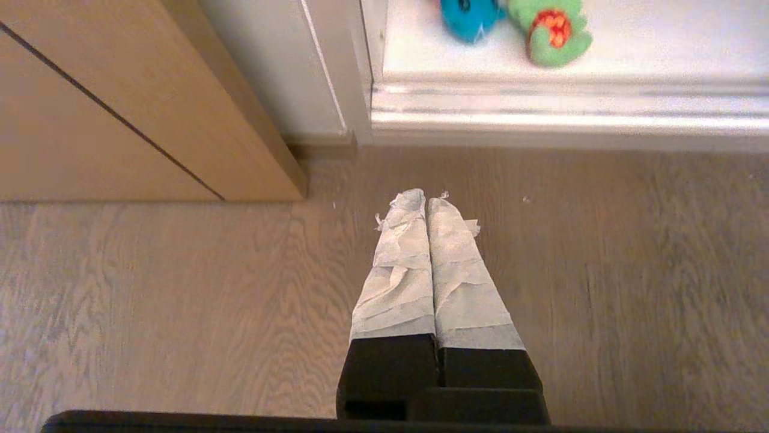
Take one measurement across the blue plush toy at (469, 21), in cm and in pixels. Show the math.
Actual span ≈ 9.4 cm
Edges: (444, 21), (495, 21)
Span in pixels = 495 - 444 = 51 px
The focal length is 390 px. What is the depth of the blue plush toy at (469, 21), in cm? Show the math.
Distance from the camera = focal length · actual span / span in pixels = 390 · 9.4 / 51 = 71.9 cm
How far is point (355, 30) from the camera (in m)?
0.55
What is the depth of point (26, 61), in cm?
38.3
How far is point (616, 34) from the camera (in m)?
0.73
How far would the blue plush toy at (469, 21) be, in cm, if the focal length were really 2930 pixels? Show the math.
Distance from the camera = focal length · actual span / span in pixels = 2930 · 9.4 / 51 = 540.0 cm
